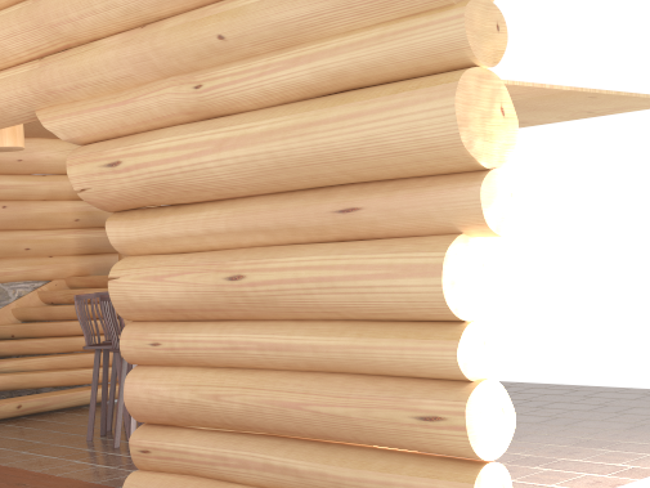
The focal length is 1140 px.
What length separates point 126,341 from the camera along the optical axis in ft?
25.5

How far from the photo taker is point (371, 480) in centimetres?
621

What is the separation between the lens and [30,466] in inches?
352

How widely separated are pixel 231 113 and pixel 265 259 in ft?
3.31

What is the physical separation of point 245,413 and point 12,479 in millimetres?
2544

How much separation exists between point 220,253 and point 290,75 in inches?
49.8

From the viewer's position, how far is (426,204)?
236 inches

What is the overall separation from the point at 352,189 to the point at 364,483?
1624 millimetres

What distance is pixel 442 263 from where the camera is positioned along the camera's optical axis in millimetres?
5825

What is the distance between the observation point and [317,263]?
21.2ft

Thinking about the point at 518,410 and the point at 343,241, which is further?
the point at 518,410

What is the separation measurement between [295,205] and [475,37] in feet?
4.99

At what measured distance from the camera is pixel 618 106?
1330cm

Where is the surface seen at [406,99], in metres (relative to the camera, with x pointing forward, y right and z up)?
(5.93, 0.41, 0.74)

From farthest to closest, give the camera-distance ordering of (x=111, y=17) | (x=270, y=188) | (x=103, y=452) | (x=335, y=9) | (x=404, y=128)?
1. (x=103, y=452)
2. (x=111, y=17)
3. (x=270, y=188)
4. (x=335, y=9)
5. (x=404, y=128)

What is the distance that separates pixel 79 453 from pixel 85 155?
9.27ft

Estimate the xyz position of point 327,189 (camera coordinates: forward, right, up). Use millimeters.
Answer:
(6602, 13, 311)

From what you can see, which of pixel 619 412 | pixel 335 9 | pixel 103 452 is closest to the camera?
pixel 335 9

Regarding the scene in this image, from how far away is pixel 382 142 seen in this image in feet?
19.8

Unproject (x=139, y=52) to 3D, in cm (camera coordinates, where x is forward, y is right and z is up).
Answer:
(753, -123, 127)

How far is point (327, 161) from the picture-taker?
250 inches

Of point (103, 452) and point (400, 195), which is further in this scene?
point (103, 452)
